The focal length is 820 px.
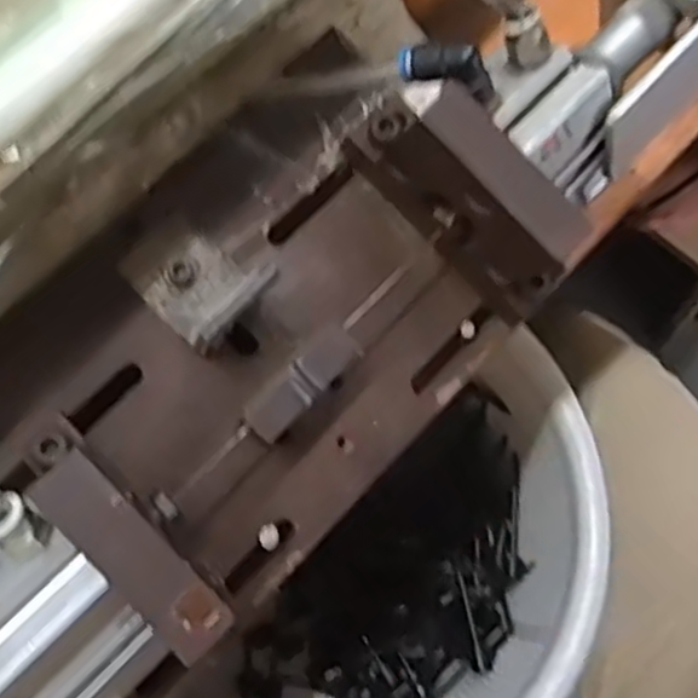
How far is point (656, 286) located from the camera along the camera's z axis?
1034 millimetres

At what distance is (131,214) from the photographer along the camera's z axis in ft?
1.050

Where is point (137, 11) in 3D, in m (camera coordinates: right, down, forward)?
(-0.065, -0.103, 0.241)

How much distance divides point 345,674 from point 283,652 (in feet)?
0.162

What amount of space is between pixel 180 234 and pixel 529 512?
377 mm

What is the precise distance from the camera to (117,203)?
340 millimetres

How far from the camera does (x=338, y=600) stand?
1.917ft

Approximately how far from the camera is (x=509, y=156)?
28.4cm

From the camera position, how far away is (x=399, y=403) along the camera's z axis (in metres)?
0.339

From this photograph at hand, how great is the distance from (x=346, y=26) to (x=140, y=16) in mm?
146

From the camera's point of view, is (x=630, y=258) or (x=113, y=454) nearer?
(x=113, y=454)

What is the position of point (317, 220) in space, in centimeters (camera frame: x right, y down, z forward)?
(-1.4, -5.3, 33.6)

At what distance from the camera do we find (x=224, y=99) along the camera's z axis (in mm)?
349

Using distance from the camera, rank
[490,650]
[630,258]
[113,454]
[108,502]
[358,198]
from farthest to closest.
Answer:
1. [630,258]
2. [490,650]
3. [358,198]
4. [113,454]
5. [108,502]

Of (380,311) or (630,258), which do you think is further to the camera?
(630,258)

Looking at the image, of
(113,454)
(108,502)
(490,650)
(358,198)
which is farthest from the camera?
(490,650)

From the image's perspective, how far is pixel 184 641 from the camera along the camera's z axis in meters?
0.243

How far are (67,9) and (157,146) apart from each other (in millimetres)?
112

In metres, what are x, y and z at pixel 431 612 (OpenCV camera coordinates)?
(0.054, 0.178, 0.575)

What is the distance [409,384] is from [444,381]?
0.051ft

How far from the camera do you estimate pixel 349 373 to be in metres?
0.335

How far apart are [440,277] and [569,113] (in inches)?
3.36
